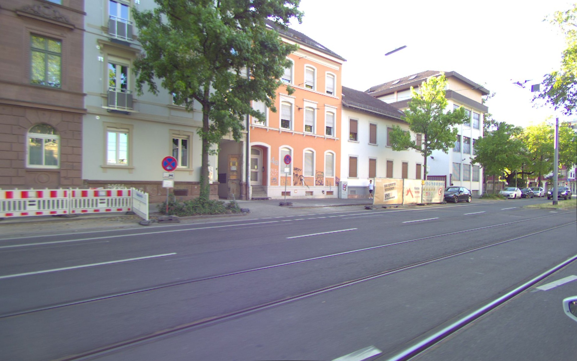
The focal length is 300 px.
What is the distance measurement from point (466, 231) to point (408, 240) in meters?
3.11

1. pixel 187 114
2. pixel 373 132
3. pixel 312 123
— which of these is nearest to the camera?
pixel 187 114

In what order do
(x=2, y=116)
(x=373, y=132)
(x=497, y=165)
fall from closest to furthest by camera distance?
(x=2, y=116), (x=373, y=132), (x=497, y=165)

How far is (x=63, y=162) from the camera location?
46.1 ft

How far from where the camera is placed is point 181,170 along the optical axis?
57.3ft

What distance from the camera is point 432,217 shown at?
1293 cm

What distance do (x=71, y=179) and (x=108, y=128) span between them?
299cm

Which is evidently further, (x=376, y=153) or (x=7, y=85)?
(x=376, y=153)

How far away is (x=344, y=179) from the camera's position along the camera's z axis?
25596 mm

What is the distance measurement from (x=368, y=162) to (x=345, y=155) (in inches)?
136

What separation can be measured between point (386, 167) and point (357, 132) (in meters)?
5.49

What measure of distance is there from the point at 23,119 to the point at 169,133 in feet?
20.4

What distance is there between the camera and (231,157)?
20160 millimetres

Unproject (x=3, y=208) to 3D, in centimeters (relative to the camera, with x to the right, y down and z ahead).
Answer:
(-1205, 106, 1242)

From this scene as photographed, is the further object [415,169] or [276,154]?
[415,169]

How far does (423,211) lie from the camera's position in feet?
52.8

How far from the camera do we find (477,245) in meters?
7.39

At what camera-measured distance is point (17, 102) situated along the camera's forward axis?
12.9m

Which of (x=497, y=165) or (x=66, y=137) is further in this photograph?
(x=497, y=165)

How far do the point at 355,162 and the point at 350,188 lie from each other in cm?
234

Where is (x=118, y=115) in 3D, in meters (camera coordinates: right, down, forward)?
(-8.96, -3.34, 15.39)

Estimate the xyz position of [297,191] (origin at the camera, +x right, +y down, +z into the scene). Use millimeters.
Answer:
(570, 631, 22870)

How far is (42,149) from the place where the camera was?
13772mm
